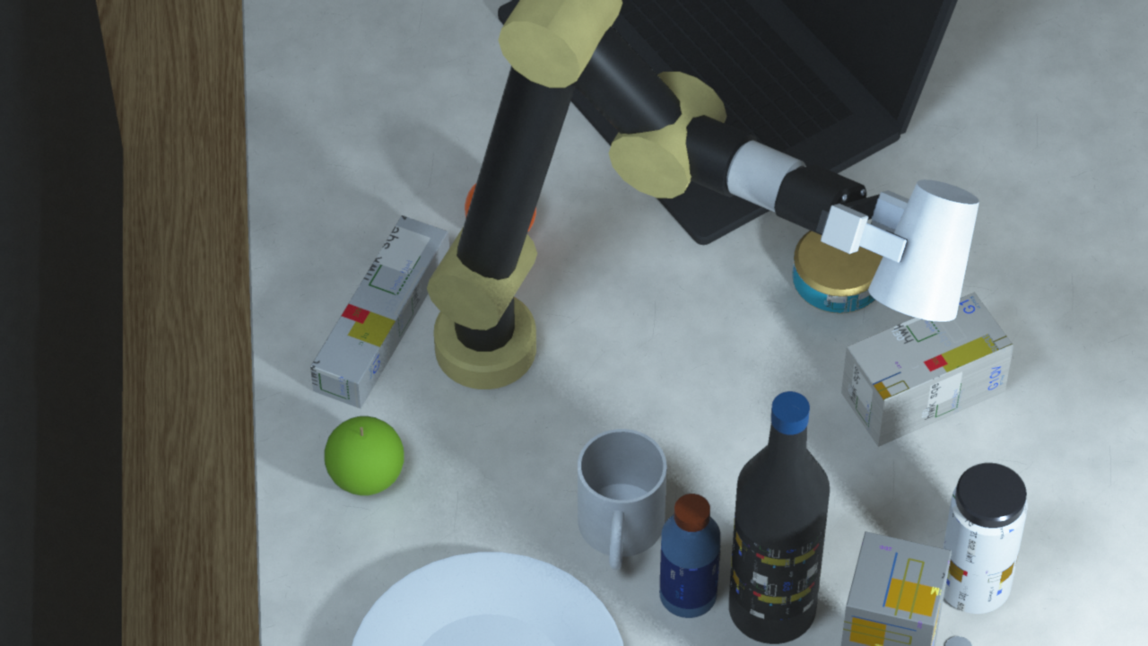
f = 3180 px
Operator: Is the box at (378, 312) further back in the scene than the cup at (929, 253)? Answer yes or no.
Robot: yes
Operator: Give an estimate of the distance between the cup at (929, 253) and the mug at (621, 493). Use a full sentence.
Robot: The direct distance between the cup at (929, 253) and the mug at (621, 493) works out to 46 centimetres.
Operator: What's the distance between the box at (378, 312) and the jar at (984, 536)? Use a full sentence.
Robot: The segment joining the box at (378, 312) and the jar at (984, 536) has a length of 60 centimetres.
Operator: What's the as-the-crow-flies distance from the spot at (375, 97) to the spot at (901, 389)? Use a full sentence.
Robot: The real-world distance between the spot at (375, 97) and the spot at (901, 389) is approximately 63 centimetres.
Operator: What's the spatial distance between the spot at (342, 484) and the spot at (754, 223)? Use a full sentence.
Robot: distance from the spot at (342, 484) to the spot at (754, 223) is roughly 49 centimetres
